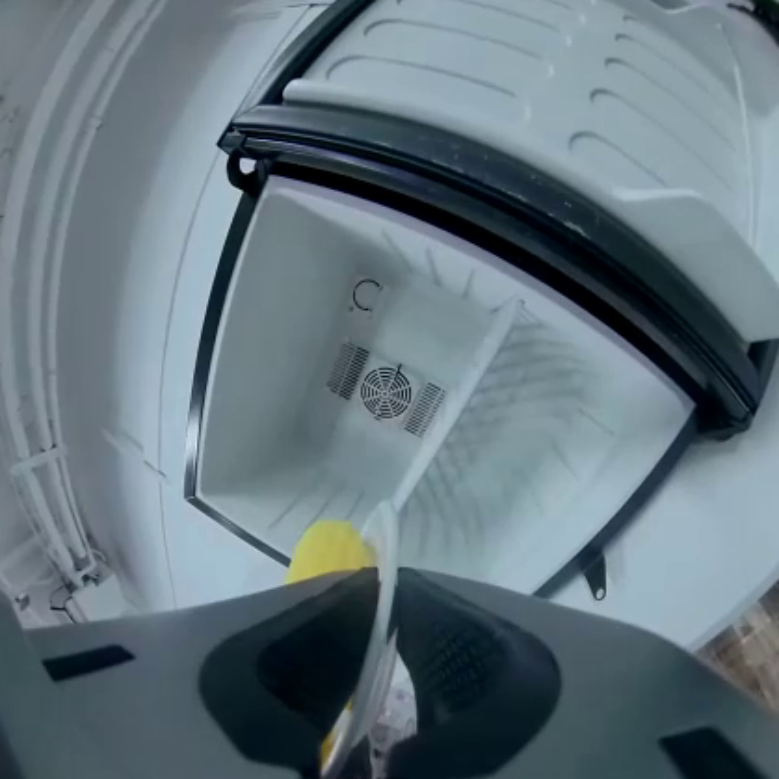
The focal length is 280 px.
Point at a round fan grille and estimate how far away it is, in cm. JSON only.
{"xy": [385, 389], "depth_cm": 42.5}
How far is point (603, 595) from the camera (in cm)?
21.2
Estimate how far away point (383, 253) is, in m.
0.289
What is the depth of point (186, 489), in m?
0.329
